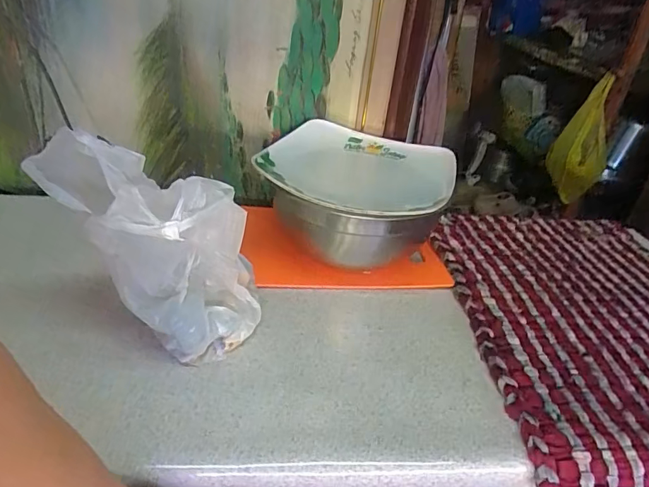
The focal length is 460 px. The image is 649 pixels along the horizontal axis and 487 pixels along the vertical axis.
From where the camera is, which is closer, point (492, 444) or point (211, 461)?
point (211, 461)

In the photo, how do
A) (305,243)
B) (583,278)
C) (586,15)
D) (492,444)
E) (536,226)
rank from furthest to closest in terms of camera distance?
(586,15)
(536,226)
(583,278)
(305,243)
(492,444)

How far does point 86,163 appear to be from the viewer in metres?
0.381

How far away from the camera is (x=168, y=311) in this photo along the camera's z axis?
398 millimetres

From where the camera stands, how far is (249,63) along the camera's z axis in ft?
2.136

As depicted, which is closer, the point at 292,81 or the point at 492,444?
the point at 492,444

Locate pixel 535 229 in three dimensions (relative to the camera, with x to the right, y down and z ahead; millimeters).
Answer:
(322, -21, 701)

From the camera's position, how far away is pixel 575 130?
154.6 cm

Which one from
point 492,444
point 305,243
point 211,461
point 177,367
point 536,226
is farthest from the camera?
point 536,226

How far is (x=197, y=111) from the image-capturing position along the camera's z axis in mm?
675

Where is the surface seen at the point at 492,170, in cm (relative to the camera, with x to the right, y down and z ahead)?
(86.0, -37.4, 236.0)

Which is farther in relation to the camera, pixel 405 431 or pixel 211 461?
pixel 405 431

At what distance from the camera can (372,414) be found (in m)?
0.396

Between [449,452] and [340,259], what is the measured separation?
0.758 feet

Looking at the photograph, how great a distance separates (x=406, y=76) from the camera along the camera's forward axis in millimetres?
738

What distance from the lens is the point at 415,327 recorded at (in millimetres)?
497

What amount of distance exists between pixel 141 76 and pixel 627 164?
161.8 cm

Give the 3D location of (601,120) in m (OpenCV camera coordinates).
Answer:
(0.934, -0.415, 1.549)

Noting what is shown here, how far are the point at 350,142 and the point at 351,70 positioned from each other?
0.104 metres

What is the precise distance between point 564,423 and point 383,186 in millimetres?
324

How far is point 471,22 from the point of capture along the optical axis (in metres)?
2.335

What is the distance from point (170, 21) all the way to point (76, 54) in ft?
0.426

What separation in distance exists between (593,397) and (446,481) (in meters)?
0.173
